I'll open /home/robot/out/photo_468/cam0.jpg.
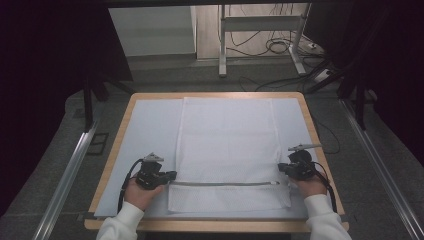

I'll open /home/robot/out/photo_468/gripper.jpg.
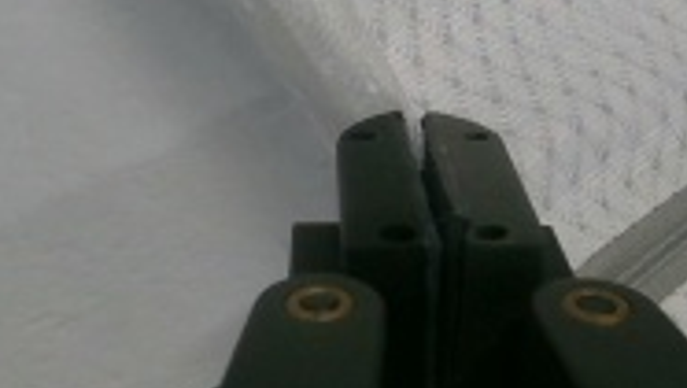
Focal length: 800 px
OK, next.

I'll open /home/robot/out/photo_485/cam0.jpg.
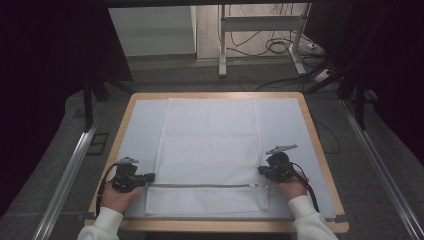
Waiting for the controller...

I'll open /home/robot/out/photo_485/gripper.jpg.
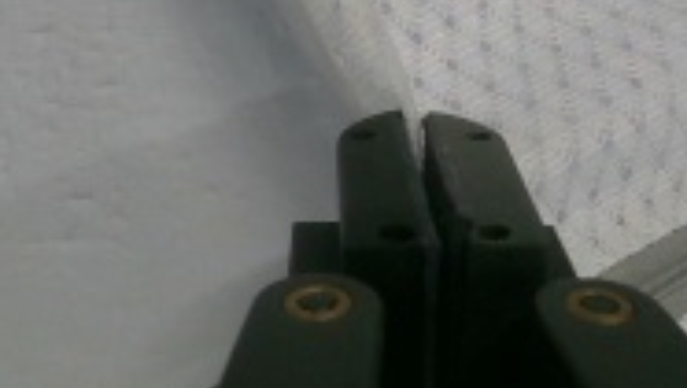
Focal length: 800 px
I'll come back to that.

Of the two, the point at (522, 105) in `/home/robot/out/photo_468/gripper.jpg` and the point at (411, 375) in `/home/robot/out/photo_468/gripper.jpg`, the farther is the point at (522, 105) in `/home/robot/out/photo_468/gripper.jpg`.
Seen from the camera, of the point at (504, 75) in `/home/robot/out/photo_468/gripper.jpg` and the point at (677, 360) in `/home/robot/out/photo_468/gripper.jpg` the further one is the point at (504, 75) in `/home/robot/out/photo_468/gripper.jpg`.
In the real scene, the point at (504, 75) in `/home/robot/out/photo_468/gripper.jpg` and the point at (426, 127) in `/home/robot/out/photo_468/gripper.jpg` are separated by 2 inches, point to point.
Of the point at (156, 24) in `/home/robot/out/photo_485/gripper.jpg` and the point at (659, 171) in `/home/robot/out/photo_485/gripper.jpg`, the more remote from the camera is the point at (659, 171) in `/home/robot/out/photo_485/gripper.jpg`.
